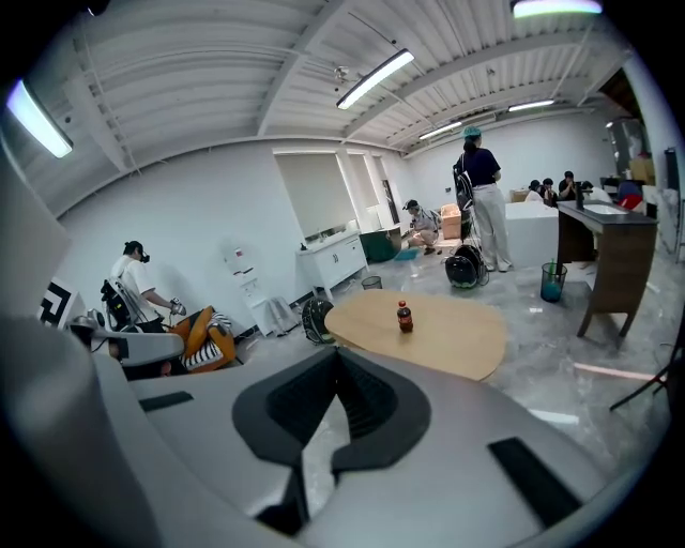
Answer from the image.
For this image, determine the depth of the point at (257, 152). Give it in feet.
Approximately 6.9 feet
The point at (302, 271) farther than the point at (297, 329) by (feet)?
Approximately 2.3 feet
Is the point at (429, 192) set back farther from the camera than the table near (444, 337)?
Yes
